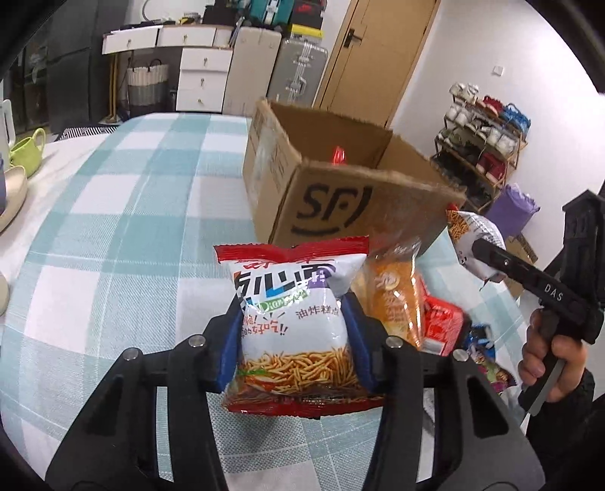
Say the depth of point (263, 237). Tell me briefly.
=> Close to 19.2cm.
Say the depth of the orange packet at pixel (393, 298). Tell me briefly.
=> Close to 15.2cm.
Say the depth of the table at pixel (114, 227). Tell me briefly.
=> Close to 18.1cm.
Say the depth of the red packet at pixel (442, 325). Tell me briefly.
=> Close to 15.3cm.
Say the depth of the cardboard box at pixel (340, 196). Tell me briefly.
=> Close to 15.8cm.
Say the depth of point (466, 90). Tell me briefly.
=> Close to 115.3cm.
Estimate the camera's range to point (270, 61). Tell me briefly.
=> Roughly 128.0cm from the viewpoint.
